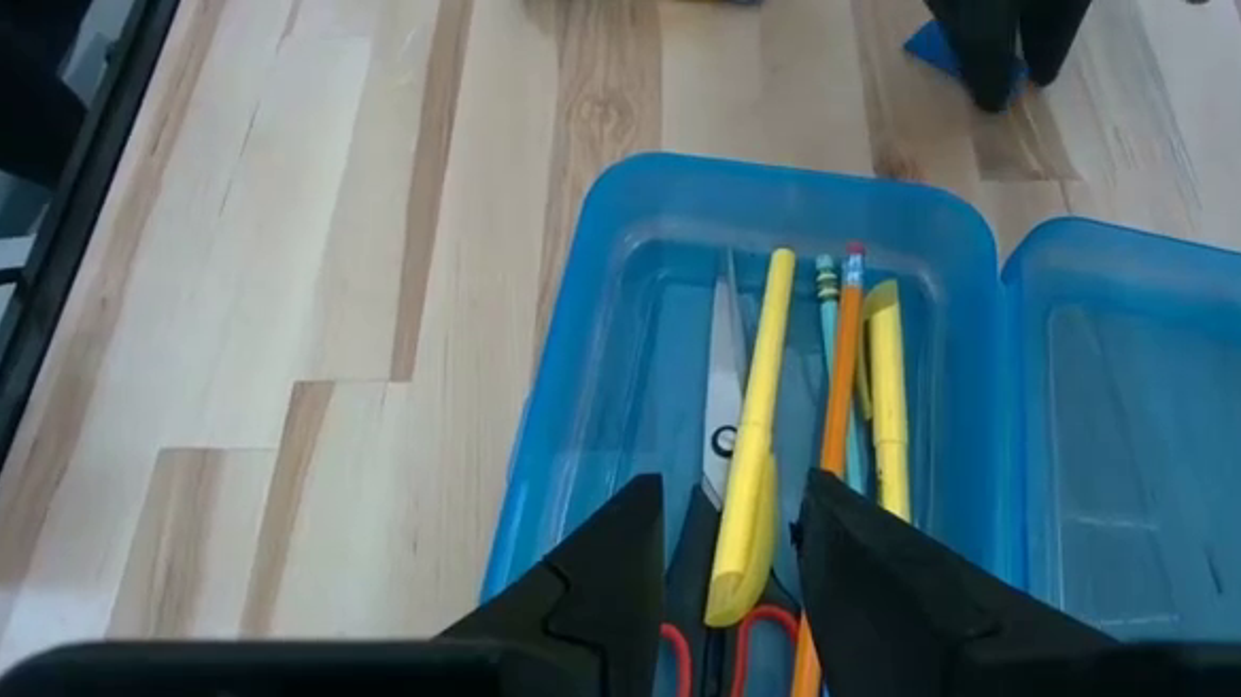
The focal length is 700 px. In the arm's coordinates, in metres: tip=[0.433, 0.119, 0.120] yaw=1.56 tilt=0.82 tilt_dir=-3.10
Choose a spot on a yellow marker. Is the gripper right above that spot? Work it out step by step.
Yellow marker: pixel (740, 566)
Going straight down, the gripper lands at: (722, 604)
Error right in the picture ≈ 0.005 m
Error up in the picture ≈ 0.010 m
Picture right, in the arm's axes = (cos(yaw), sin(yaw)) = (cos(1.56), sin(1.56)) = (0.011, 1.000)
Picture up, in the arm's axes = (-sin(yaw), cos(yaw)) = (-1.000, 0.011)
Move = error right · picture right + error up · picture up = 0.005 · (0.011, 1.000) + 0.010 · (-1.000, 0.011) = (-0.010, 0.005) m
Target = tip + move = (0.433, 0.119) + (-0.010, 0.005) = (0.423, 0.124) m
Length of the move = √((-0.010)² + 0.005²) = 0.011 m
Lined up (within 0.02 m)? 0.011 < 0.02, so yes
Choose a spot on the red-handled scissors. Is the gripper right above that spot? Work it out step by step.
Red-handled scissors: pixel (708, 649)
Going straight down, the gripper lands at: (722, 604)
Error right in the picture ≈ -0.005 m
Error up in the picture ≈ -0.012 m
Picture right, in the arm's axes = (cos(yaw), sin(yaw)) = (cos(1.56), sin(1.56)) = (0.011, 1.000)
Picture up, in the arm's axes = (-sin(yaw), cos(yaw)) = (-1.000, 0.011)
Move = error right · picture right + error up · picture up = -0.005 · (0.011, 1.000) + (-0.012) · (-1.000, 0.011) = (0.012, -0.005) m
Target = tip + move = (0.433, 0.119) + (0.012, -0.005) = (0.445, 0.114) m
Length of the move = √(0.012² + (-0.005)²) = 0.013 m
Lined up (within 0.02 m)? 0.013 < 0.02, so yes
